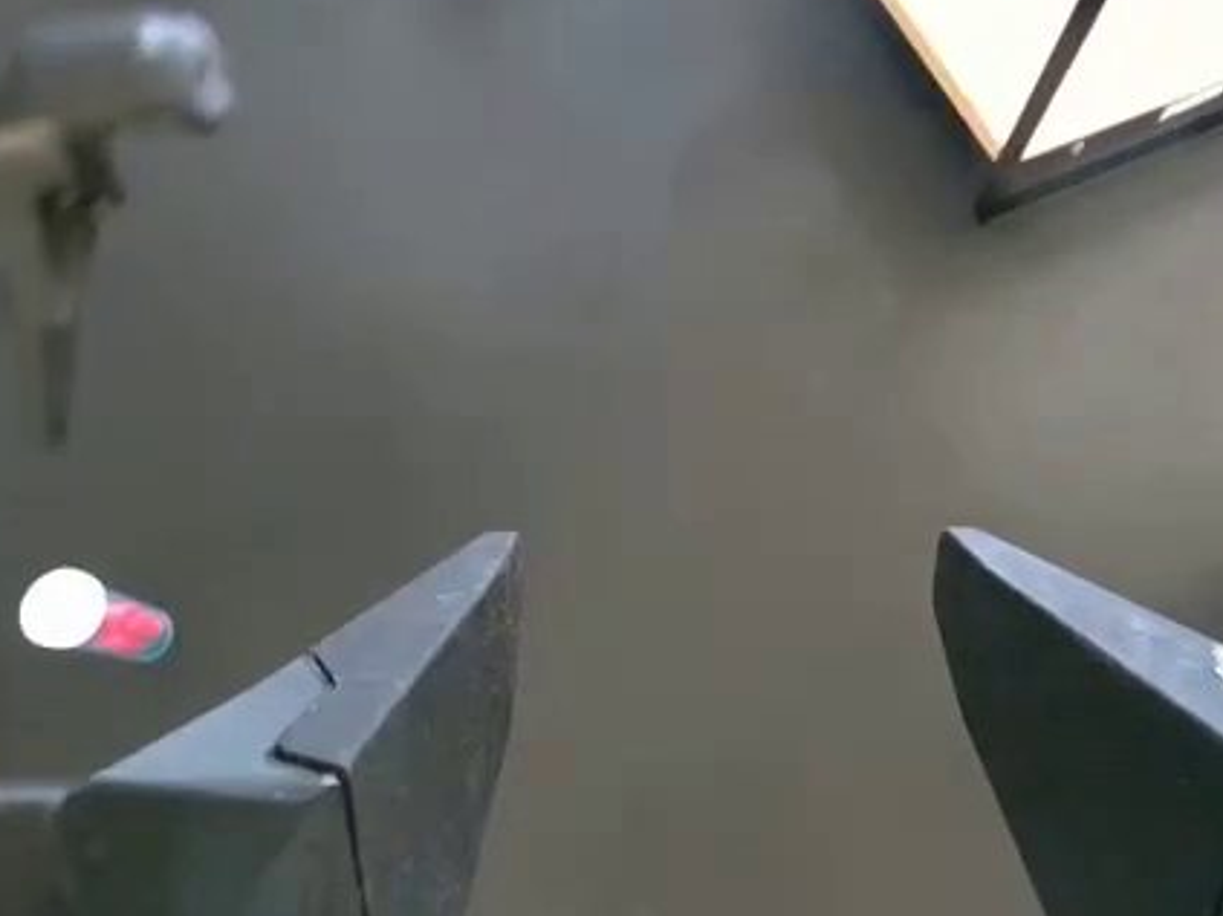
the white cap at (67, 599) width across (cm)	2.9
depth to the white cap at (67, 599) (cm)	33.0
